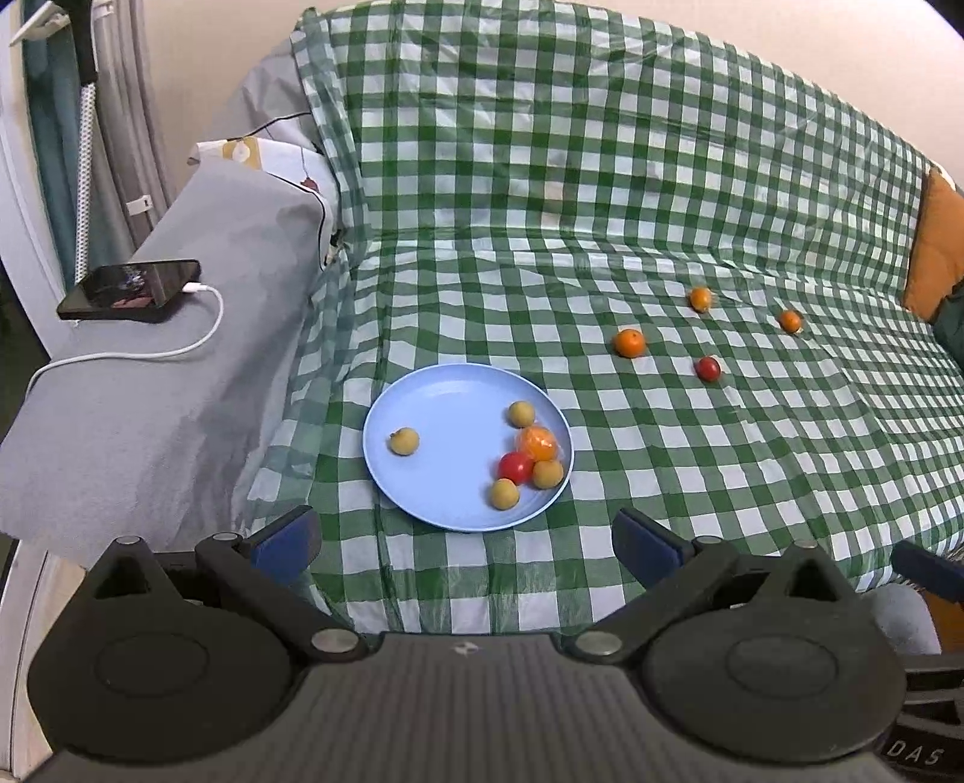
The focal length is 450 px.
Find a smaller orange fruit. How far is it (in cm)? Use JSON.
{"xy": [627, 344], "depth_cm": 54.0}
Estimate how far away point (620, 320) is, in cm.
59.6
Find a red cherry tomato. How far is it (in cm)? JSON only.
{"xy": [513, 466], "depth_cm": 40.0}
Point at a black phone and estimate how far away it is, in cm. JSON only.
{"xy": [118, 292], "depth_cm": 30.6}
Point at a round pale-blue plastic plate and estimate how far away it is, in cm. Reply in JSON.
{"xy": [456, 406], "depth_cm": 46.8}
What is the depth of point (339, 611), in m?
0.314
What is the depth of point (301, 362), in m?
0.483
